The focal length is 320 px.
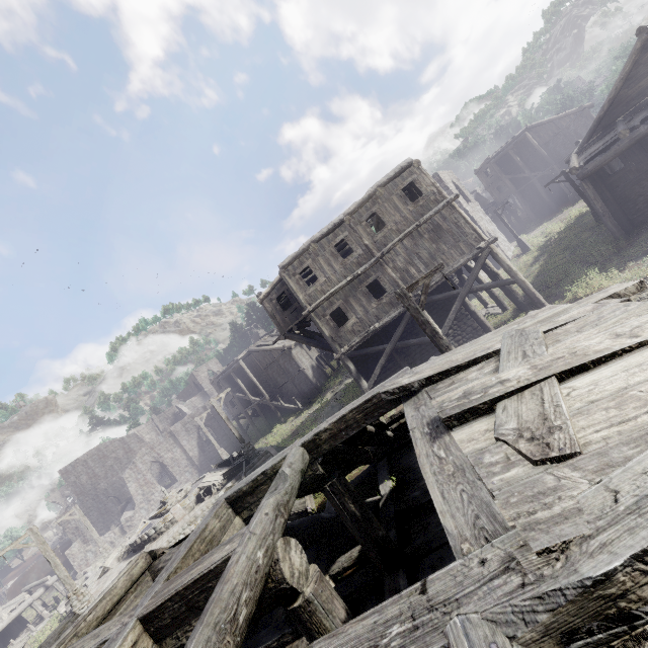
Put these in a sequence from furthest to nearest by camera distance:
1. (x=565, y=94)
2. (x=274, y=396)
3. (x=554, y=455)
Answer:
1. (x=565, y=94)
2. (x=274, y=396)
3. (x=554, y=455)

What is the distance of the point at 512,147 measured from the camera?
1597 inches

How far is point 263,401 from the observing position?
38188 millimetres

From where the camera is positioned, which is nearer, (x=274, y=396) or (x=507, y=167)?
(x=274, y=396)

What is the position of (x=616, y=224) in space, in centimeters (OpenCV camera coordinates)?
(1520, -519, 1686)

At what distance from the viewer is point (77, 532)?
37.7 m

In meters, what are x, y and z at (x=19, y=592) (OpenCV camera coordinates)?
(-35.33, 31.22, 37.62)

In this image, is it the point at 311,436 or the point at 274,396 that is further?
the point at 274,396

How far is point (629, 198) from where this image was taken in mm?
17672

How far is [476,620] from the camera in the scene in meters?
1.32

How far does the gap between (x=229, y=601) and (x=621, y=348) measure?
159 inches

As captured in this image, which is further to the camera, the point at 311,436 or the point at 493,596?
the point at 311,436

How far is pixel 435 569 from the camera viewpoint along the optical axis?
5746mm

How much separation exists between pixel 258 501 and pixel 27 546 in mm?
16941

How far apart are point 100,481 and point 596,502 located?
6762 centimetres

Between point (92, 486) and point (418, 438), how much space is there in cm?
6626

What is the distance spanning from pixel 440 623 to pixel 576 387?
2.02 m

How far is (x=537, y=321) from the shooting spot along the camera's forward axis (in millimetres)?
4840

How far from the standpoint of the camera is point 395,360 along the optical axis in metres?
18.9

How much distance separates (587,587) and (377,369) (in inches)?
621

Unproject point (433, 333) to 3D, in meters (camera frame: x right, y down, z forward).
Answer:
(3.05, 0.27, 8.98)

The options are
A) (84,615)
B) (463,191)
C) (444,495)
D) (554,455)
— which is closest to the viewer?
(554,455)

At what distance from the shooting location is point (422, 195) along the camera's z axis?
646 inches
